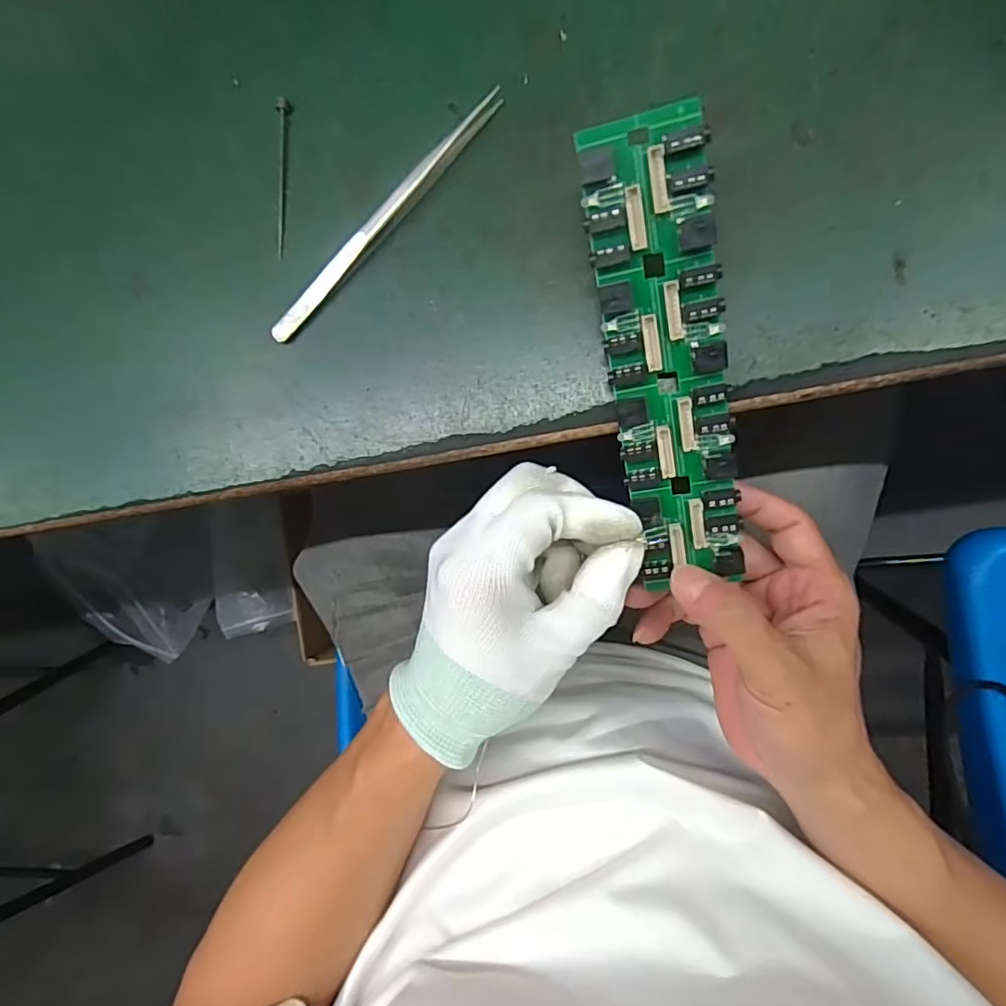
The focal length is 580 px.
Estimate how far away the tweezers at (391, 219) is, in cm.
24.3
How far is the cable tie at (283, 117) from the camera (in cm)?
25.3
